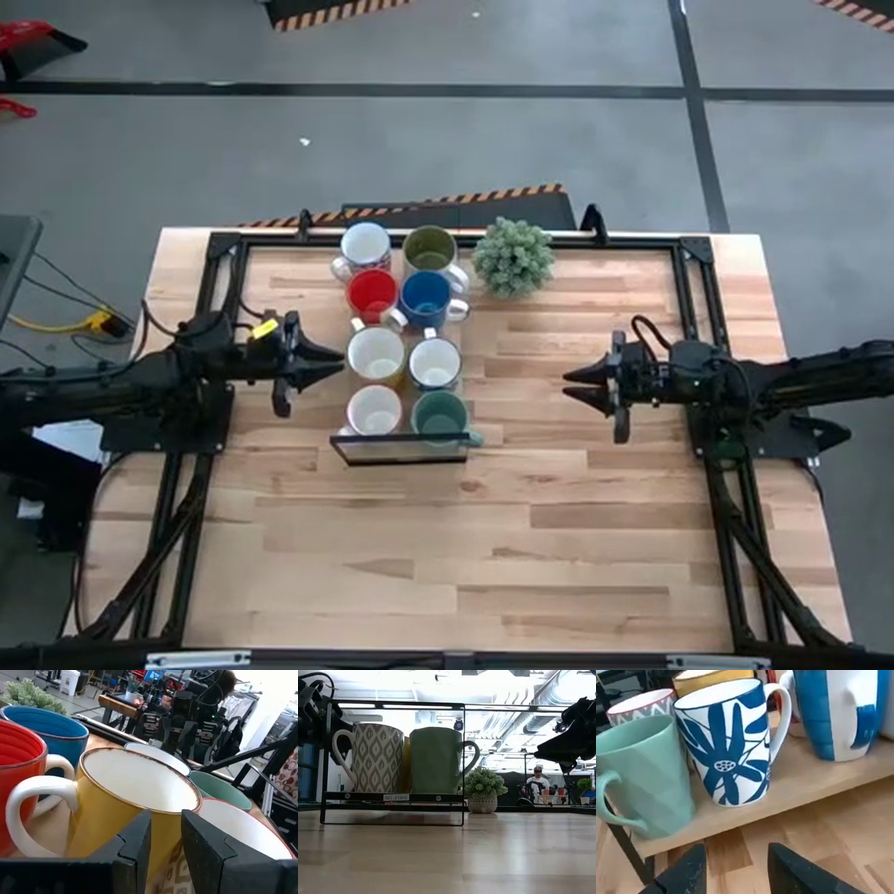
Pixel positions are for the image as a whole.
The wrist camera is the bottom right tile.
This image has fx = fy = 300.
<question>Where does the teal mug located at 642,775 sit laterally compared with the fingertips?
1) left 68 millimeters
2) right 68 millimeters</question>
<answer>1</answer>
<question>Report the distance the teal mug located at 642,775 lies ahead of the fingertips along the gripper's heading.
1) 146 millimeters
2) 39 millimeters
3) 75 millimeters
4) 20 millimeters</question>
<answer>1</answer>
